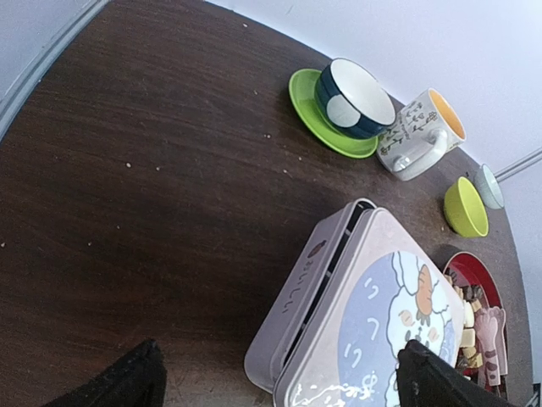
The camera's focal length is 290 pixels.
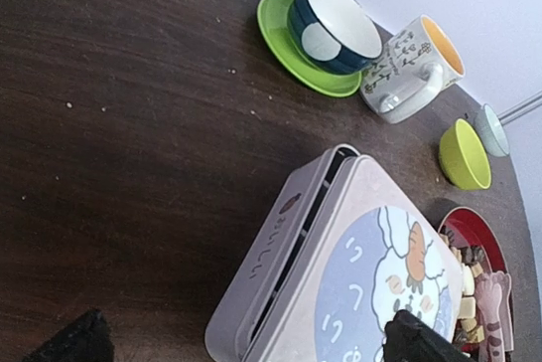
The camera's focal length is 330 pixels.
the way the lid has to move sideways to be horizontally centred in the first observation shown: left.
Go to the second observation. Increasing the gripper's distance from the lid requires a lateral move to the left.
